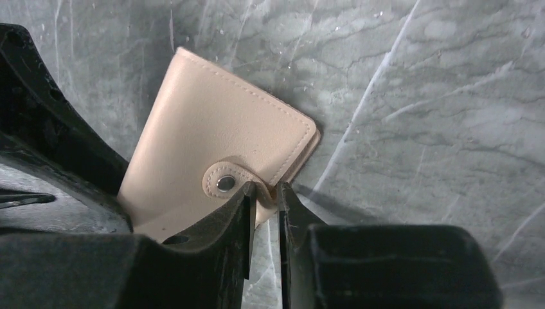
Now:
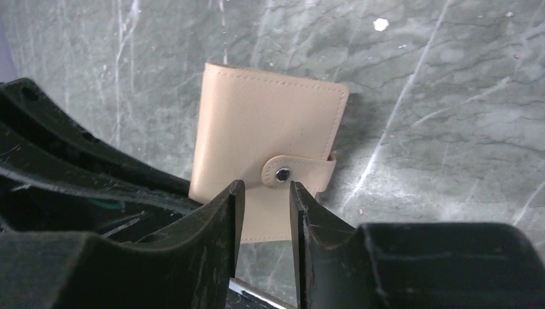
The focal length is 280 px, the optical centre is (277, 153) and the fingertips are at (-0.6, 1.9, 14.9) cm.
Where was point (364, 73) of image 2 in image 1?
[330, 48]
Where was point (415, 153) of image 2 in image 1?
[385, 155]
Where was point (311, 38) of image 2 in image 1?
[269, 1]
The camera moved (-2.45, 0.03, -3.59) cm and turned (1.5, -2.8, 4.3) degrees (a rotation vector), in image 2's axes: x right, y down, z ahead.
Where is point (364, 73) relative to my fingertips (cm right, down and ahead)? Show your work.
Same point in image 1: (330, 48)
Lens distortion: small
Corrected for the turn = (330, 48) rotated by (-1.5, 2.8, -4.3) degrees = (336, 51)
Parallax in x = 336 - 364 = -28 px
Pixels from centre = 336 - 277 = 59 px
Depth = (focal length · move right - pixels from centre · move ahead) / parallax = (280 · (-2.45) - 59 · (-3.59)) / (-28) = (-686 - (-211.81)) / (-28) = -474.19 / (-28) = 16.9 cm
Right of the camera = (x - centre x) · depth / focal length = (364 - 277) · 16.9 / 280 = 5.3 cm
Down from the camera = (y - centre y) · depth / focal length = (73 - 153) · 16.9 / 280 = -4.8 cm
From the fingertips = (right, down, depth) - fingertips = (5.3, -4.8, 16.9) - (-0.6, 1.9, 14.9) = (5.9, -6.7, 2.0) cm
Between the fingers? no
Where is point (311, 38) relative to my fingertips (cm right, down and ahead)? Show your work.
Same point in image 1: (269, 1)
Lens distortion: small
Corrected for the turn = (269, 1) rotated by (-1.5, 2.8, -4.3) degrees = (272, 11)
Parallax in x = 272 - 311 = -39 px
Pixels from centre = 272 - 277 = -5 px
Depth = (focal length · move right - pixels from centre · move ahead) / parallax = (280 · (-2.45) - (-5) · (-3.59)) / (-39) = (-686 - 17.95) / (-39) = -703.95 / (-39) = 18.1 cm
Right of the camera = (x - centre x) · depth / focal length = (311 - 277) · 18.1 / 280 = 2.2 cm
Down from the camera = (y - centre y) · depth / focal length = (38 - 153) · 18.1 / 280 = -7.4 cm
From the fingertips = (right, down, depth) - fingertips = (2.2, -7.4, 18.1) - (-0.6, 1.9, 14.9) = (2.8, -9.3, 3.2) cm
Between the fingers? no
